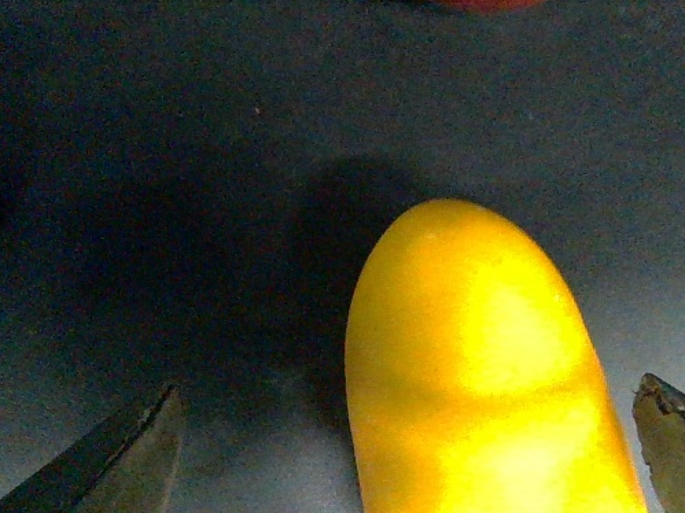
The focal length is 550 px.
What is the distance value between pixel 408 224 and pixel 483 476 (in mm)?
54

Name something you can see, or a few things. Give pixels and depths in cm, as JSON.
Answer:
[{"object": "mango", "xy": [490, 410], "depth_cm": 9.6}]

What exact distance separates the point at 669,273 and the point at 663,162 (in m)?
0.035

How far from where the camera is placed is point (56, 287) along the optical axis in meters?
0.159

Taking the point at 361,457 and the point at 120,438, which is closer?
the point at 120,438

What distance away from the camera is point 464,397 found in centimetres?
9.7

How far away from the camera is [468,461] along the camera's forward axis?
9.5cm

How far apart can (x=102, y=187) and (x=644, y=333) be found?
168 millimetres

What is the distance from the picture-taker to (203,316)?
16.0cm

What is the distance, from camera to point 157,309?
0.160 m

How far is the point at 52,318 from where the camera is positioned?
158 millimetres

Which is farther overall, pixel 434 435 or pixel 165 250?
pixel 165 250

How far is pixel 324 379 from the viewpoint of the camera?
0.158m

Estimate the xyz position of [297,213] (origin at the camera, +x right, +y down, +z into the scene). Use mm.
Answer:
(-13, -13, 164)

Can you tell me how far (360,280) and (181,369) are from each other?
0.064 meters

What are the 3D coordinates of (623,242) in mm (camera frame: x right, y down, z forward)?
(86, -4, 165)

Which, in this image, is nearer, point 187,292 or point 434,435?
point 434,435

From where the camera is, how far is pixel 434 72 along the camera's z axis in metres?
0.169
